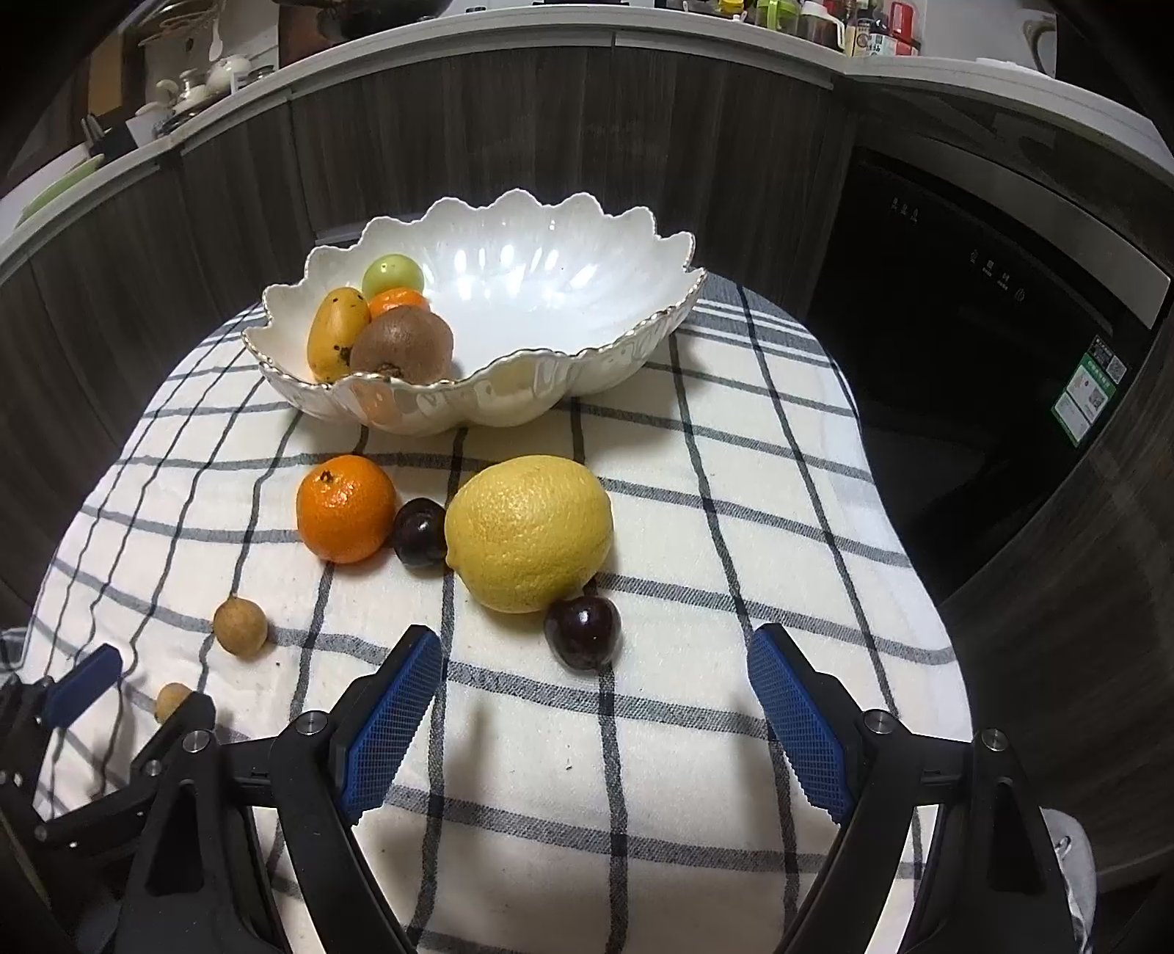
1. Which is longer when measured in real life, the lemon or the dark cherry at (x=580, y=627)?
lemon
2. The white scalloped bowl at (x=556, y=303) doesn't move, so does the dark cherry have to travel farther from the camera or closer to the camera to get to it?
farther
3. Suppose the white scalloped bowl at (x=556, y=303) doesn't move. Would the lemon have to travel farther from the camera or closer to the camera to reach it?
farther
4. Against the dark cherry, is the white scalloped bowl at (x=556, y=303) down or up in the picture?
up
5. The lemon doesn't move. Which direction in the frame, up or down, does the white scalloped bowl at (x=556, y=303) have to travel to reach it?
down
